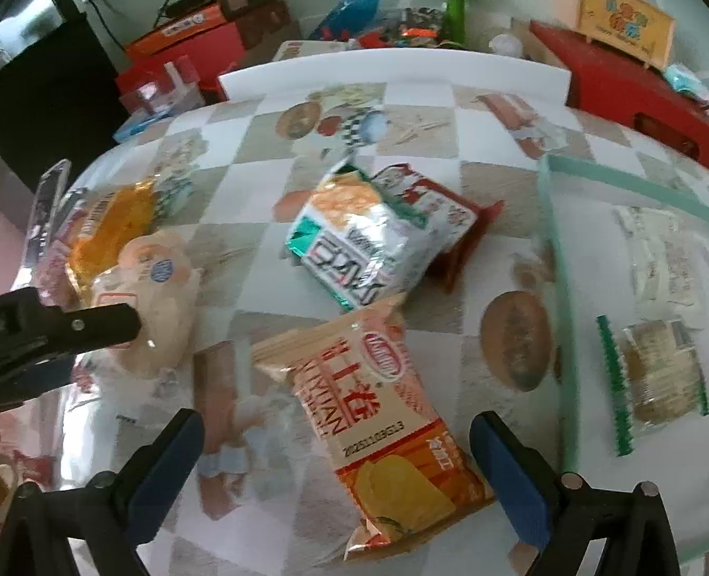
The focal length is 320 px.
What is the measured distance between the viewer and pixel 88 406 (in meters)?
0.156

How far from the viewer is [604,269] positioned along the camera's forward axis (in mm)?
152

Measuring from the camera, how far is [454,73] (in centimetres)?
27.5

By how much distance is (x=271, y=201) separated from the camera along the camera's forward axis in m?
0.218

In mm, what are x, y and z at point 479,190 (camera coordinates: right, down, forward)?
(83, -66, 198)

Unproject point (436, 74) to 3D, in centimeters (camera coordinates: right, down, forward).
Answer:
(8.9, -22.8, 28.2)

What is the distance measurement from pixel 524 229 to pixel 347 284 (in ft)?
0.388

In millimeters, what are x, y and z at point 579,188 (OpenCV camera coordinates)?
(156, -72, 177)

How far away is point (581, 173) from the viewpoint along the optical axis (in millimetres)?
170

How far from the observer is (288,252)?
19.2 centimetres

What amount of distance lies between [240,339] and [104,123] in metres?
0.612

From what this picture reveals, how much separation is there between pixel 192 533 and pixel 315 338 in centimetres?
12.2

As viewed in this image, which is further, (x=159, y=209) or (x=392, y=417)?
(x=159, y=209)

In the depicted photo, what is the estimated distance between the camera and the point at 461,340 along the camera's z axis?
0.149 metres

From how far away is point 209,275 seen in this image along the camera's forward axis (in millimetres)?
192

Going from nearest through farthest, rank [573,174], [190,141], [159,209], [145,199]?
[573,174]
[145,199]
[159,209]
[190,141]

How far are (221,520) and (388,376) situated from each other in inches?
4.34

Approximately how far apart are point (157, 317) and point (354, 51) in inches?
12.69

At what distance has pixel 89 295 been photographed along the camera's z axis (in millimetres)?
177

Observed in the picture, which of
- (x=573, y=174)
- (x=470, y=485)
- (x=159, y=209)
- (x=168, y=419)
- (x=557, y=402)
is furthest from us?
(x=159, y=209)

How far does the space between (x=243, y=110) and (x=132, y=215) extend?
161mm

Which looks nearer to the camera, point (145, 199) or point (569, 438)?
point (569, 438)
